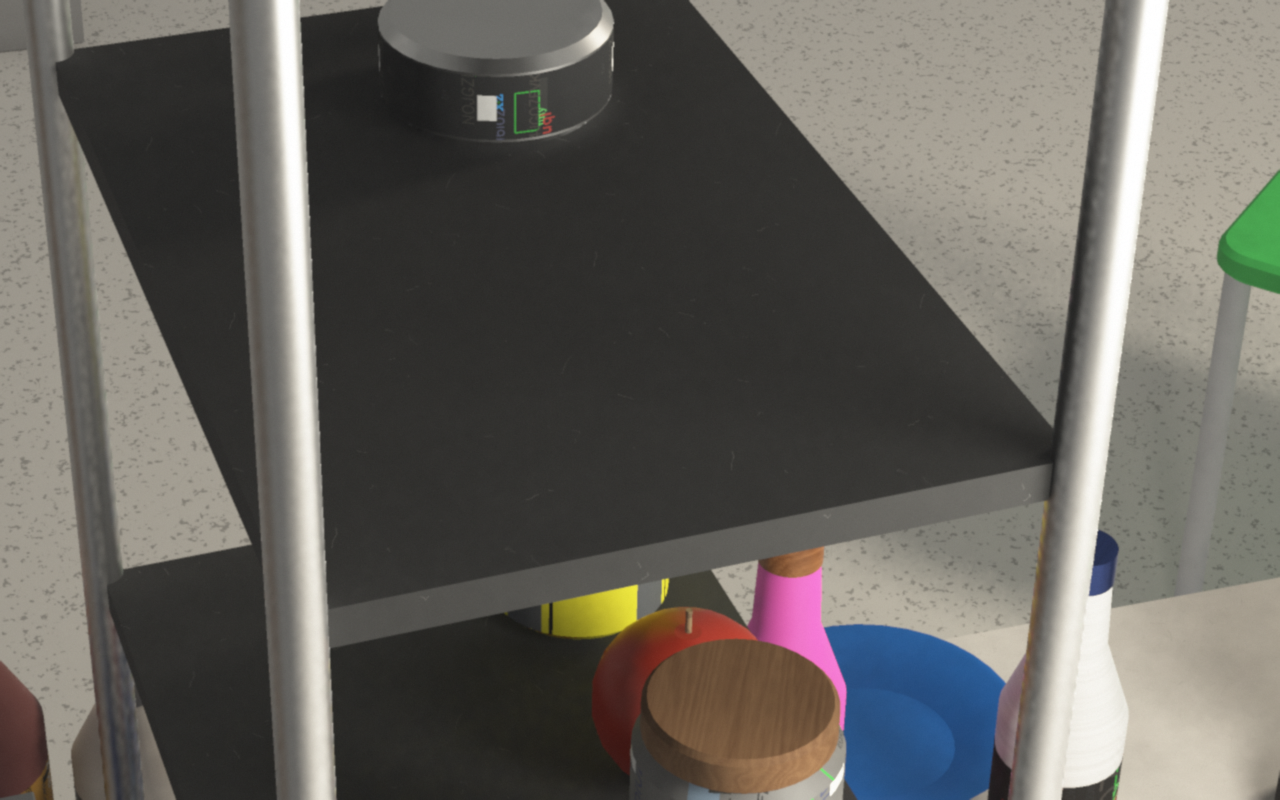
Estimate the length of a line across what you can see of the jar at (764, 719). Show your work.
Actual size ≈ 6.8 cm
Endpoints: (636, 719), (839, 719)
Size in pixels = 839 - 636 = 203 px
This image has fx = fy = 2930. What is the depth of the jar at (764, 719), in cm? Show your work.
Depth = focal length × actual size / size in pixels = 2930 × 6.8 / 203 = 98.1 cm
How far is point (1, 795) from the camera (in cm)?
130.8
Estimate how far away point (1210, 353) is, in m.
3.566
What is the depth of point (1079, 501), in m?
0.890
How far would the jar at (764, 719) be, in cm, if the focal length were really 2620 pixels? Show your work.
Depth = focal length × actual size / size in pixels = 2620 × 6.8 / 203 = 87.8 cm
